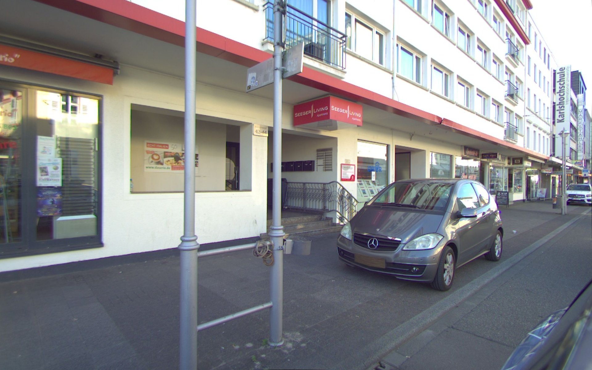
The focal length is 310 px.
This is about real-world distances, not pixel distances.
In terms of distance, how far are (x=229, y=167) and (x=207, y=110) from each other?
2.92 metres

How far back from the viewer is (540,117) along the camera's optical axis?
29082 millimetres

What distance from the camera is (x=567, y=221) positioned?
483 inches

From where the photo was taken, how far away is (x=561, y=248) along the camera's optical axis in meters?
7.21

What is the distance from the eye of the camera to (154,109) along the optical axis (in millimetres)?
5895

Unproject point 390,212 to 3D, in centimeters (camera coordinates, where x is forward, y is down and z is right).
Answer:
(490, 48, 157)

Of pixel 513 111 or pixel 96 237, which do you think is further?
pixel 513 111

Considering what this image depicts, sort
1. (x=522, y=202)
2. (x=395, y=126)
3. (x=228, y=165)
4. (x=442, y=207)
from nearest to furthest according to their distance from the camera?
(x=442, y=207), (x=228, y=165), (x=395, y=126), (x=522, y=202)

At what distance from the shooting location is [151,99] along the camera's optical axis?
18.1ft

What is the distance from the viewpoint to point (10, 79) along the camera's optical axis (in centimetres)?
429

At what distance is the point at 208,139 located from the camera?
331 inches

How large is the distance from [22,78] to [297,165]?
23.3 feet

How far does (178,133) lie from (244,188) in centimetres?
237

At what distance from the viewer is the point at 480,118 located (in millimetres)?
17509

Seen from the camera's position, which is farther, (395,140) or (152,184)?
(395,140)

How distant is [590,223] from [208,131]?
14695mm

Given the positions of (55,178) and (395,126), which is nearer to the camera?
(55,178)

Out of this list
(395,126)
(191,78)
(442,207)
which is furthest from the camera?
(395,126)

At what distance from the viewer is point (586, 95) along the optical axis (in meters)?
51.5

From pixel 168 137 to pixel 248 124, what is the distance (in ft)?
7.19

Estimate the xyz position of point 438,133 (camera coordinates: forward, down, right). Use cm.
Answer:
(1271, -191, 608)

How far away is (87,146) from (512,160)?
25.3 meters

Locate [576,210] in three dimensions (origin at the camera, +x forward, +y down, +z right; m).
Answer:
(17.29, 1.58, 16.06)
